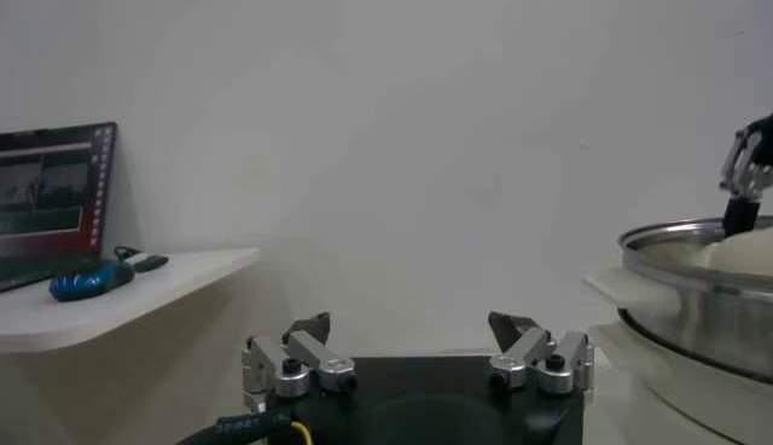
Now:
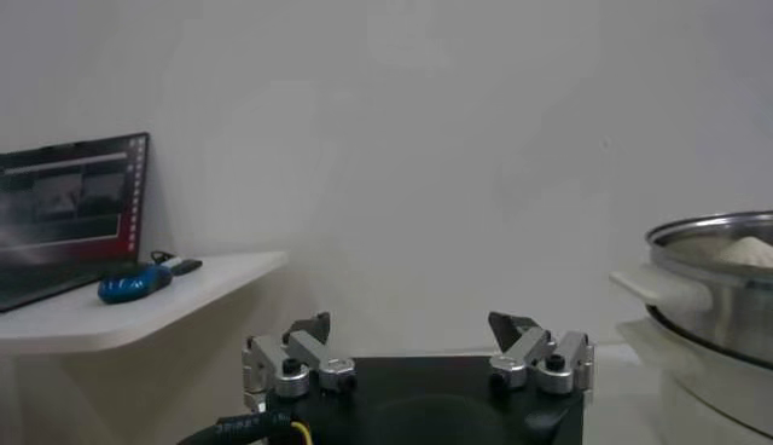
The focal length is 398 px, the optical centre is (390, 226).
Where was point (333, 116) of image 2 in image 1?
[310, 112]
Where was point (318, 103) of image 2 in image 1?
[294, 98]
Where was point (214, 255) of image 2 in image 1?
[181, 252]
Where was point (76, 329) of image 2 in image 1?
[21, 328]
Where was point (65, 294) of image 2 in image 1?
[16, 290]
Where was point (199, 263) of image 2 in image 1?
[165, 259]
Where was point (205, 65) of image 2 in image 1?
[178, 55]
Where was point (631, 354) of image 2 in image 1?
[602, 358]
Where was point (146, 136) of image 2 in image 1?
[113, 125]
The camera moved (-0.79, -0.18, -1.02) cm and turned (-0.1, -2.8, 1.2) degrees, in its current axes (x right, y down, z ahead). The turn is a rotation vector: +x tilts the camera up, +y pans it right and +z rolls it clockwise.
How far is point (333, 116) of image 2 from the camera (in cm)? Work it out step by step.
Same point in image 1: (310, 112)
Lens distortion: small
With the camera's turn undone = (310, 112) rotated by (0.1, 2.8, -1.2) degrees = (328, 114)
Shift in x = 328 − 333 = -5 px, too small to triangulate
Depth ≈ 67.0 cm
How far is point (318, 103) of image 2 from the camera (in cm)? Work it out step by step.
Same point in image 1: (294, 98)
Lens distortion: small
With the camera's turn undone = (294, 98) rotated by (0.1, 2.8, -1.2) degrees = (312, 100)
Shift in x = 312 − 318 = -6 px, too small to triangulate
Depth ≈ 67.0 cm
